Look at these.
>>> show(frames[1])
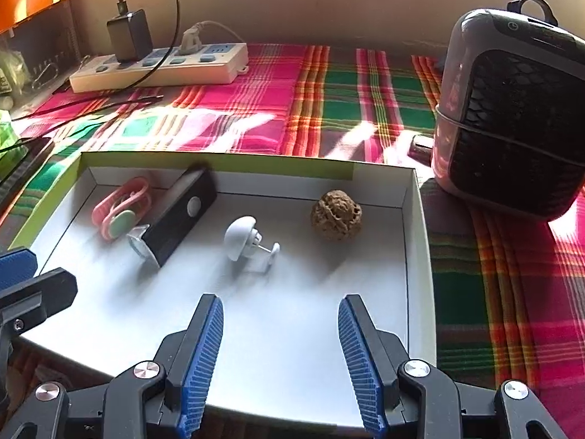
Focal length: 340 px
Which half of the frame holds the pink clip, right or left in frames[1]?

left

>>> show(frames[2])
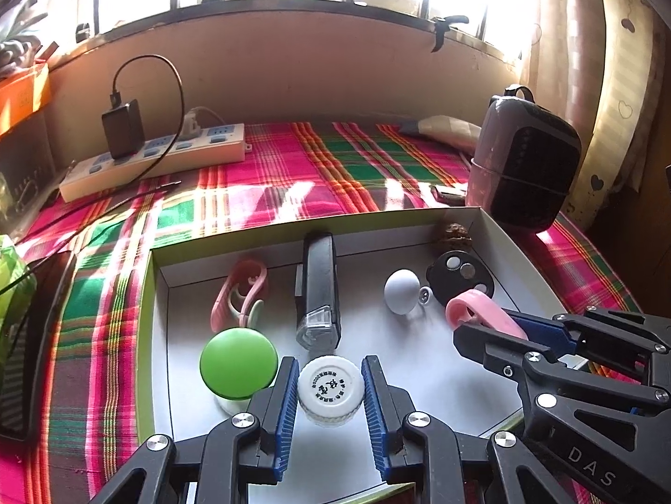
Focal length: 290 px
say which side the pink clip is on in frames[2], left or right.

right

